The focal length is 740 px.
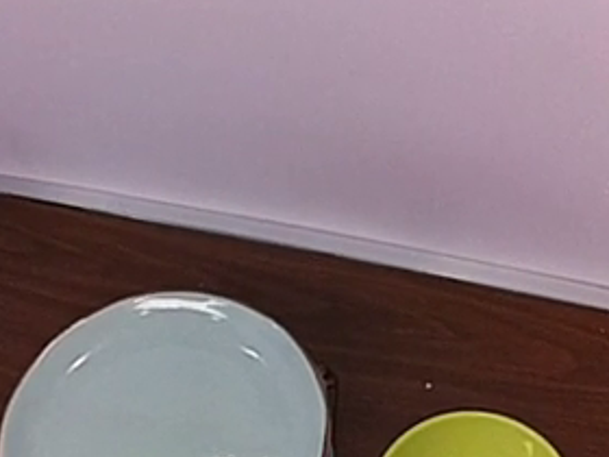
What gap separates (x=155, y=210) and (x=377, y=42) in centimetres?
25.2

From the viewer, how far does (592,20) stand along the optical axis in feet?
1.37

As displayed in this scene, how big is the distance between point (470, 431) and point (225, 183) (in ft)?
0.99

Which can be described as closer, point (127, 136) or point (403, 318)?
point (403, 318)

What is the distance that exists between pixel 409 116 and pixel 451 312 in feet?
0.49

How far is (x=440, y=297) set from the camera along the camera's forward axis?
0.56m

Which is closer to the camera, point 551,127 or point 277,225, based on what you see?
point 551,127

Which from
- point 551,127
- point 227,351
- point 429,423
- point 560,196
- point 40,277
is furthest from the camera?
point 40,277

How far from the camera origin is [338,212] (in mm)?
597

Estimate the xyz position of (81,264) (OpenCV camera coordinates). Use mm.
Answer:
(-181, 28, 583)

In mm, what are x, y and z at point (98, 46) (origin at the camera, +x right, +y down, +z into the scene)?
(-155, -139, 535)

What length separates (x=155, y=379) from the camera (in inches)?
17.29

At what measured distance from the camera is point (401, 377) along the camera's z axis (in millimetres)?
506

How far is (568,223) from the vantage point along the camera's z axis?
53.8 centimetres

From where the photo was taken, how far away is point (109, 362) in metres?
0.45

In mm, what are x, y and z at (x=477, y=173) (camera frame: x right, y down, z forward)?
(126, -41, 530)

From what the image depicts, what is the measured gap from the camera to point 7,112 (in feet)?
2.01

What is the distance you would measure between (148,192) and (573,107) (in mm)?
361

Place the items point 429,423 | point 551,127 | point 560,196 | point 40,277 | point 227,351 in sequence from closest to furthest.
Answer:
point 429,423 < point 227,351 < point 551,127 < point 560,196 < point 40,277

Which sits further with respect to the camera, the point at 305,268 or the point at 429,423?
the point at 305,268

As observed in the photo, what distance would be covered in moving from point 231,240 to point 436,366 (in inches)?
7.68

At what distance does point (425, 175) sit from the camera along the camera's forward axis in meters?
0.55

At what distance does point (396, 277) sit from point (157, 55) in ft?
0.81
